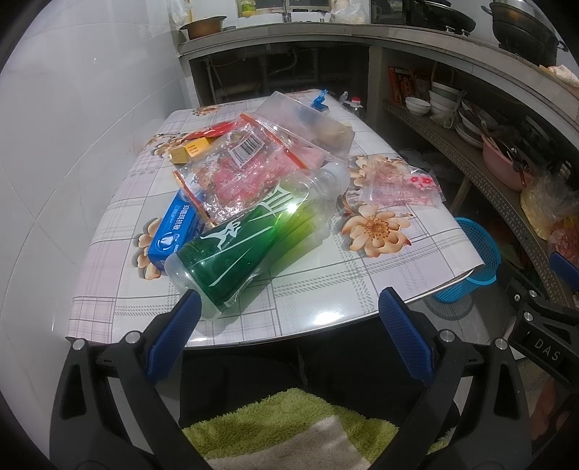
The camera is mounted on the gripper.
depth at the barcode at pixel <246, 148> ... 27.2 cm
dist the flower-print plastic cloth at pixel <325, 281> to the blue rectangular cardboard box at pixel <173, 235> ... 17.4 cm
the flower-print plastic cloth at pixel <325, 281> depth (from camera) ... 21.7 cm
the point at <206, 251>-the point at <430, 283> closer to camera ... The point at <206, 251>
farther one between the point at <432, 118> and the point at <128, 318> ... The point at <432, 118>
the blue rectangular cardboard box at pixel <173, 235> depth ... 22.7 cm
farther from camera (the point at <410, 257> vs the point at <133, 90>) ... The point at <133, 90>
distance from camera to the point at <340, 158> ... 35.4 cm
